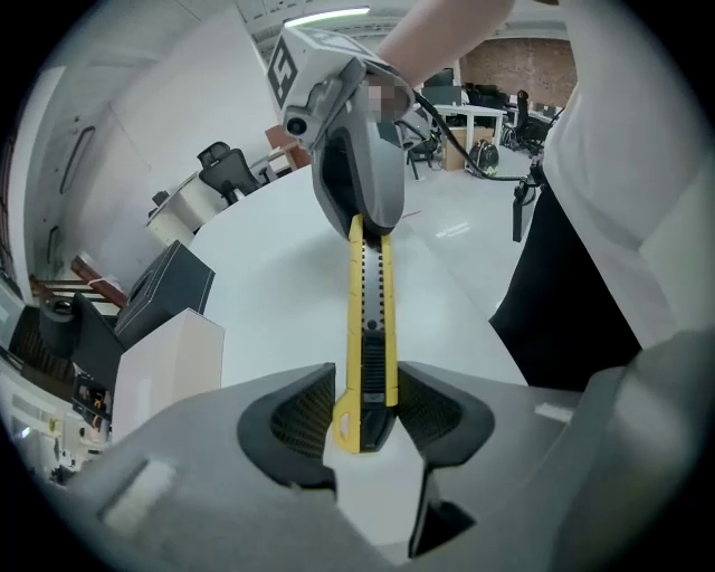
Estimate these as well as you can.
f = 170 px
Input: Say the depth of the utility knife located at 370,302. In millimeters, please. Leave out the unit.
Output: 105
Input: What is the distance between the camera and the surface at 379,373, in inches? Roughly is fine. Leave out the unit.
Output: 4
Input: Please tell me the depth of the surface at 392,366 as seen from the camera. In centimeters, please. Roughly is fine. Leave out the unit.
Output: 10
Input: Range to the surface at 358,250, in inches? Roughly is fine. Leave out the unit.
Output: 5
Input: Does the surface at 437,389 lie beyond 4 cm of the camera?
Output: yes
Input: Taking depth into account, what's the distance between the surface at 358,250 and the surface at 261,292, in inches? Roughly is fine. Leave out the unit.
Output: 6
